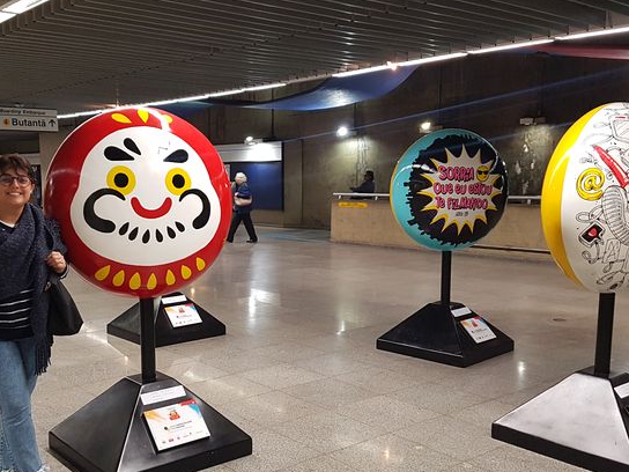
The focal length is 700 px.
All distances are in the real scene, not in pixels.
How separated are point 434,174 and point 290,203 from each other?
13668mm

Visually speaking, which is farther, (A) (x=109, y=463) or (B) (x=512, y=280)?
(B) (x=512, y=280)

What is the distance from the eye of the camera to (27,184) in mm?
2895

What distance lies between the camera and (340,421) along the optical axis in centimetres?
415

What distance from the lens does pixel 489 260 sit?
11557mm

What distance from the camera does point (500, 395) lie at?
4.70m

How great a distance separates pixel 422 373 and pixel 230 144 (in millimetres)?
16211

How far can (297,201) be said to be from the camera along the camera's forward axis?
18.7m

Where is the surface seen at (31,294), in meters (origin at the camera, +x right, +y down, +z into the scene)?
(-1.20, 0.25, 2.87)

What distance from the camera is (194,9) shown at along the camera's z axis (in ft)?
23.9

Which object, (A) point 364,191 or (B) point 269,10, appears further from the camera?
(A) point 364,191

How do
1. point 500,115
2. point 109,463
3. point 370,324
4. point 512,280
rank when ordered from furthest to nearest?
point 500,115, point 512,280, point 370,324, point 109,463

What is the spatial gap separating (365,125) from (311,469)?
13826mm

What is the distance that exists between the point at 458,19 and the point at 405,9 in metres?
0.82

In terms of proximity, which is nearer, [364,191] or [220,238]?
[220,238]

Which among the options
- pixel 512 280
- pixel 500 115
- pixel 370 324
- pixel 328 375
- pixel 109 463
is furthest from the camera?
pixel 500 115

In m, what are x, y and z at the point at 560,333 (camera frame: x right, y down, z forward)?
(2.22, 0.89, 6.49)

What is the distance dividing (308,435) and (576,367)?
8.28 feet

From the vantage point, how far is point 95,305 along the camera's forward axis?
24.6 feet

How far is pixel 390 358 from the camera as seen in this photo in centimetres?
558

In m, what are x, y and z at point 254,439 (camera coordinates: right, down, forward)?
(-0.33, 1.14, 3.86)

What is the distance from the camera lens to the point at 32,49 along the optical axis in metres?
9.02

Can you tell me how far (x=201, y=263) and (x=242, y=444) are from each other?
99 centimetres
